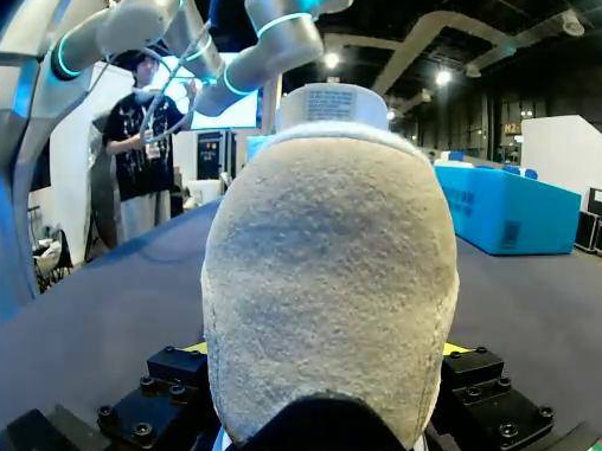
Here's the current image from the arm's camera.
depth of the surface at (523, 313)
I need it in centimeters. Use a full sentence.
The depth of the surface at (523, 313) is 16.2 cm.
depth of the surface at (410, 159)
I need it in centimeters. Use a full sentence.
The depth of the surface at (410, 159) is 6.0 cm.
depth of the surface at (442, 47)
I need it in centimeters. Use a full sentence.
The depth of the surface at (442, 47) is 403.8 cm.
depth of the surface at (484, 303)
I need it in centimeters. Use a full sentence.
The depth of the surface at (484, 303) is 19.0 cm.
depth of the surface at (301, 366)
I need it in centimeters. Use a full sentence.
The depth of the surface at (301, 366) is 4.9 cm.
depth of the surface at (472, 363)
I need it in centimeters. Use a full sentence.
The depth of the surface at (472, 363) is 6.0 cm.
